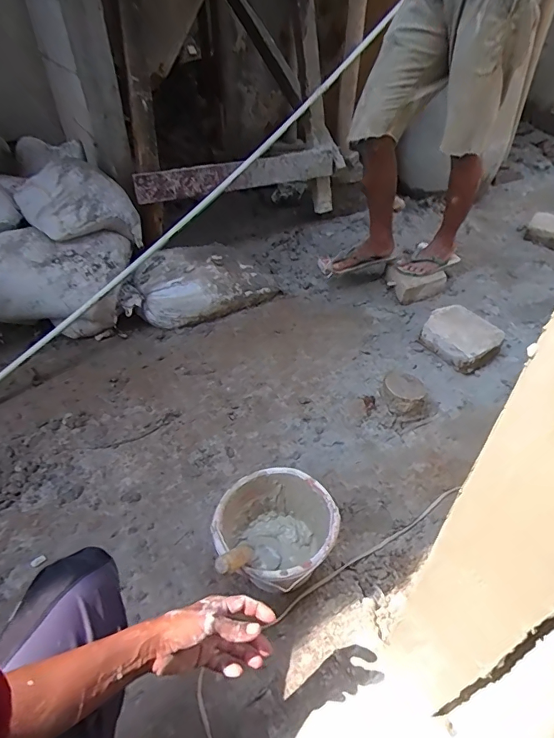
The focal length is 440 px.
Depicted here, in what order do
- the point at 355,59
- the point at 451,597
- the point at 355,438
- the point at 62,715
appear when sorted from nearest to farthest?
the point at 62,715 → the point at 451,597 → the point at 355,438 → the point at 355,59

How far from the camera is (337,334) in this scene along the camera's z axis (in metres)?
1.537

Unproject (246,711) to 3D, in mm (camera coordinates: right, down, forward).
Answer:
(-49, 560, 713)

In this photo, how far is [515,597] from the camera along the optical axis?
16.38 inches

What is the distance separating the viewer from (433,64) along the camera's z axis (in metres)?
1.168

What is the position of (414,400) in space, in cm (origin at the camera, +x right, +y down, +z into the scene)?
(36.4, 8.2, 115.9)

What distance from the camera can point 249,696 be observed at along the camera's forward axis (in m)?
0.730

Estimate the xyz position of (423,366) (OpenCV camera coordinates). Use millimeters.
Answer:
(470, -7, 1397)

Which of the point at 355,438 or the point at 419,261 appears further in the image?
the point at 419,261

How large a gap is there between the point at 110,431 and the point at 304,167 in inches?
49.34

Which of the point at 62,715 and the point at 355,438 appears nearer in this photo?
the point at 62,715

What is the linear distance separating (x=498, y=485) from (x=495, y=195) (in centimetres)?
233.3

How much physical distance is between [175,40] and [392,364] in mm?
1242

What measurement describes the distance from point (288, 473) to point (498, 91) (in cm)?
115.1

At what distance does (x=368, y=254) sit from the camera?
1.660m

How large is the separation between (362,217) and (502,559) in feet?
5.995

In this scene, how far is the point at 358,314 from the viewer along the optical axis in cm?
160.4

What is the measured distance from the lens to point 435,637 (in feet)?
1.916

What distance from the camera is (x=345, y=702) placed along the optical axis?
0.711m

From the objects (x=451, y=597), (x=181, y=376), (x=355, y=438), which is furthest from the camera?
(x=181, y=376)

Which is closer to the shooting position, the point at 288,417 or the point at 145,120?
the point at 288,417

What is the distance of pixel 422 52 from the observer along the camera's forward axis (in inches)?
45.62

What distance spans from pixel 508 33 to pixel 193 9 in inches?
37.97
